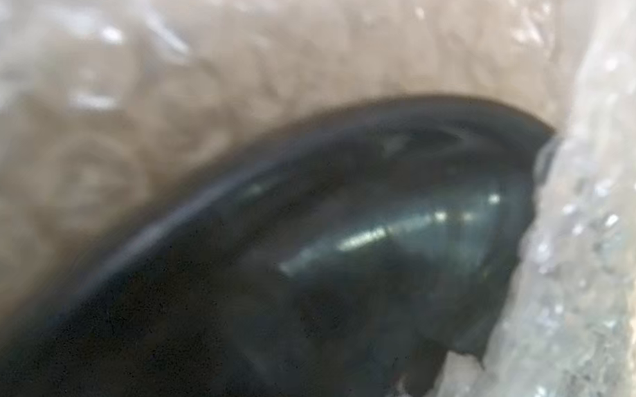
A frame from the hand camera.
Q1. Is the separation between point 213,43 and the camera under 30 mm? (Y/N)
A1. N

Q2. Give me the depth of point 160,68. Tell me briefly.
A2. The depth of point 160,68 is 61 mm.

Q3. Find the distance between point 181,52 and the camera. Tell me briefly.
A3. The picture puts point 181,52 at a depth of 61 mm.

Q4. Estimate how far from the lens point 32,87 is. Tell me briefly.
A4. The range from the camera to point 32,87 is 56 mm.

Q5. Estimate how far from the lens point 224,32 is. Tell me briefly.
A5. Judging by eye, point 224,32 is 63 mm from the camera.

